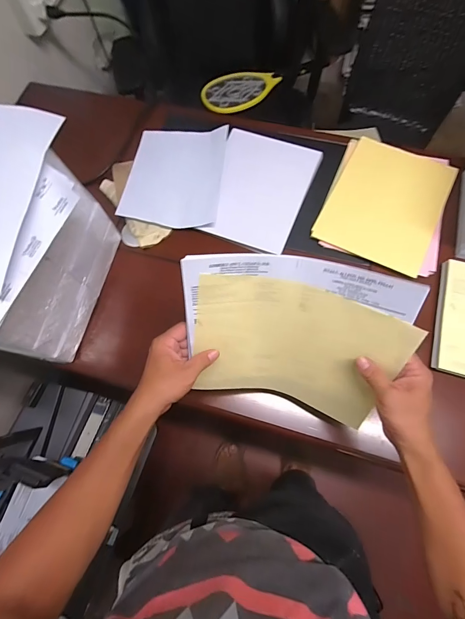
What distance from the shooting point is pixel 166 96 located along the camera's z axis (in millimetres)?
1340

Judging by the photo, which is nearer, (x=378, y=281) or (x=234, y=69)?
(x=378, y=281)

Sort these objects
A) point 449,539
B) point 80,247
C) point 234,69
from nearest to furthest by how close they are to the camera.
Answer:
point 449,539 < point 80,247 < point 234,69

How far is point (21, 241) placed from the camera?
0.409m

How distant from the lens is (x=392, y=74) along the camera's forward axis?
1.096 m

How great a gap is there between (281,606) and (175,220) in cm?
61.4

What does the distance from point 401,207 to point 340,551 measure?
0.623m

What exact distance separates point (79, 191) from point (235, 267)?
0.333m

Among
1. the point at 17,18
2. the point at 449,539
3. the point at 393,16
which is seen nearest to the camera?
the point at 449,539

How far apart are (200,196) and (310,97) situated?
82.0 cm

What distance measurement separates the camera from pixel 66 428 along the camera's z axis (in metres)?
0.948

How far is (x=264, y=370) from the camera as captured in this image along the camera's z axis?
1.647 ft

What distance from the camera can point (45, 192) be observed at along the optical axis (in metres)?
0.431

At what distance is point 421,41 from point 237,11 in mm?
663

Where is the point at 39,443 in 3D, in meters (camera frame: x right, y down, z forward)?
(-0.536, 0.373, 0.903)

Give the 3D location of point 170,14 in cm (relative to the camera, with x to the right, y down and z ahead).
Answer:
(-22.2, -105.8, 116.6)

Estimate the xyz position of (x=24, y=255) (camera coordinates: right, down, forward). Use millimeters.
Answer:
(-262, -68, 410)

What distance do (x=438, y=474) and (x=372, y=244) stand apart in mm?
438

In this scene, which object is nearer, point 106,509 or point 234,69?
point 106,509

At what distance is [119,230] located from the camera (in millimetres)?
703

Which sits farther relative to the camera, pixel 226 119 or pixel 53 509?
pixel 226 119

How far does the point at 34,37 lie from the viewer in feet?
2.721

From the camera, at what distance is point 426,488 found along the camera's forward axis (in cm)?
35.1
